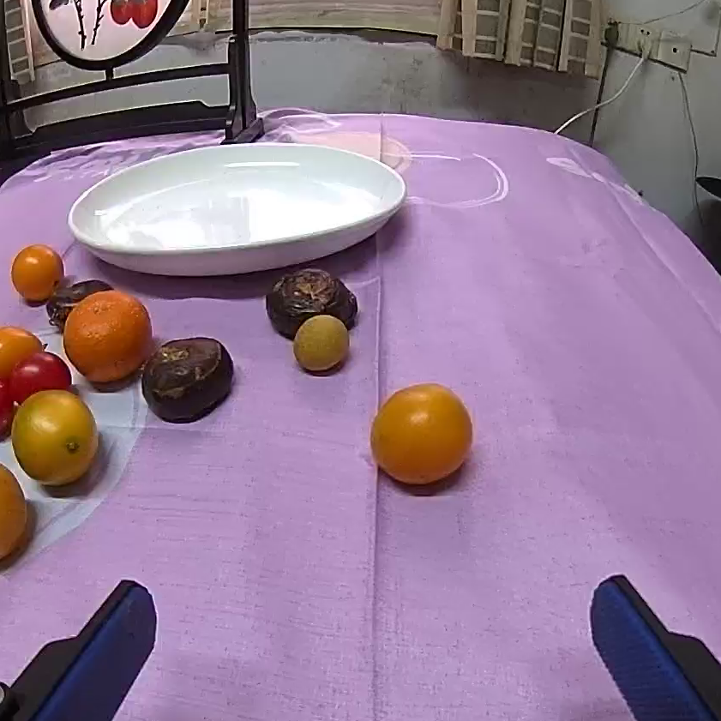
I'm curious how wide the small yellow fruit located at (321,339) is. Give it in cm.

approx. 2.6cm

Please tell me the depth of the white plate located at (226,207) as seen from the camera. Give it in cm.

approx. 38.5cm

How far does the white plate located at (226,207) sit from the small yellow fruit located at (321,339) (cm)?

approx. 22.3cm

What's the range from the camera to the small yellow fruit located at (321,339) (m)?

approx. 0.238m

